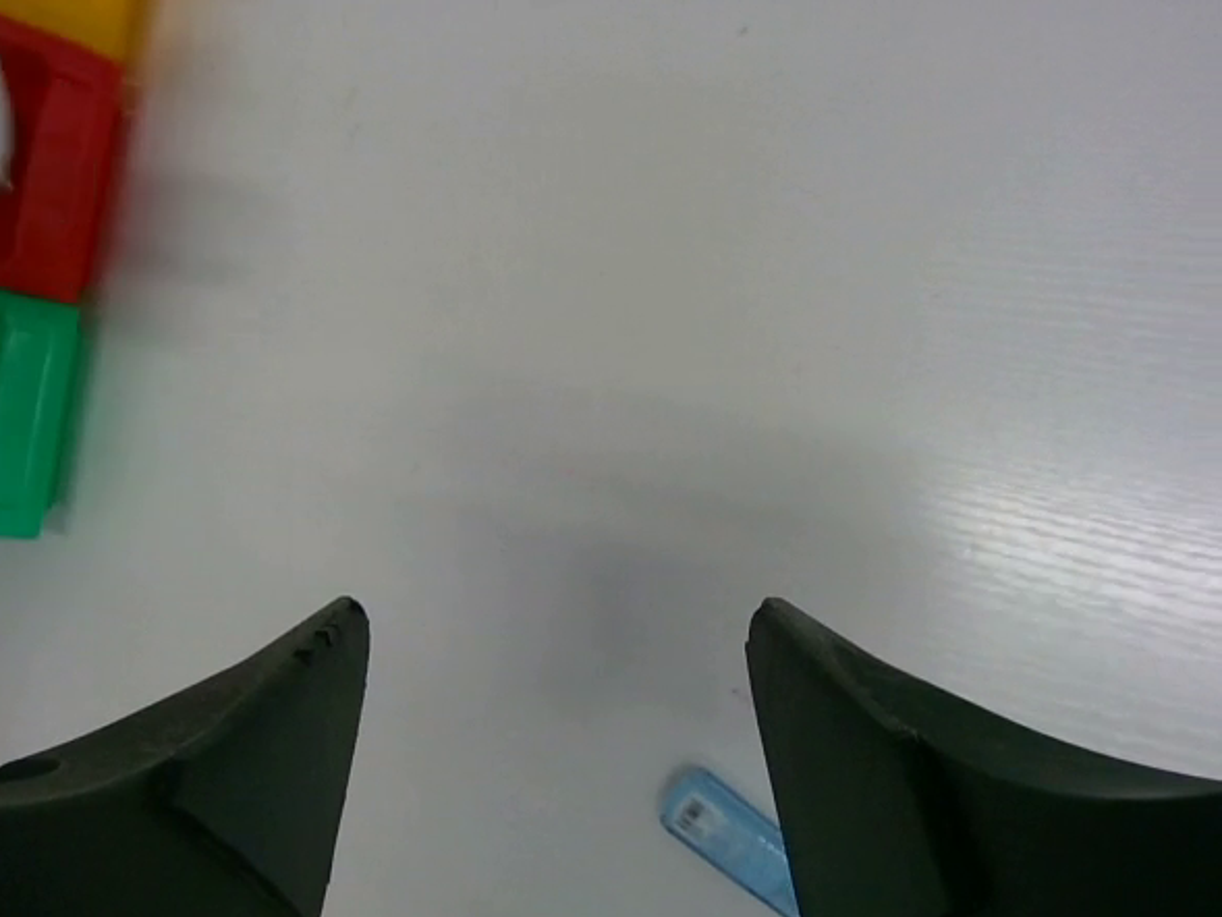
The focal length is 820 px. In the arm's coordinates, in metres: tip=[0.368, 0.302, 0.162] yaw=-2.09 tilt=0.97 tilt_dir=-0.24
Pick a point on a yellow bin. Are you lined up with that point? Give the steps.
Yellow bin: pixel (104, 19)
Spot straight below the gripper: (732, 582)
Offset right in the picture ~ -0.290 m
Offset up in the picture ~ 0.275 m
Picture right, in the arm's axes = (cos(yaw), sin(yaw)) = (cos(-2.09), sin(-2.09)) = (-0.496, -0.868)
Picture up, in the arm's axes = (-sin(yaw), cos(yaw)) = (0.868, -0.496)
Move = offset right * picture right + offset up * picture up = -0.290 * (-0.496, -0.868) + 0.275 * (0.868, -0.496) = (0.383, 0.115) m
Goal = tip + move = (0.368, 0.302) + (0.383, 0.115) = (0.751, 0.417) m
Length of the move = sqrt(0.383**2 + 0.115**2) = 0.400 m
Lined up (within 0.02 m)? 0.400 >= 0.02, so no
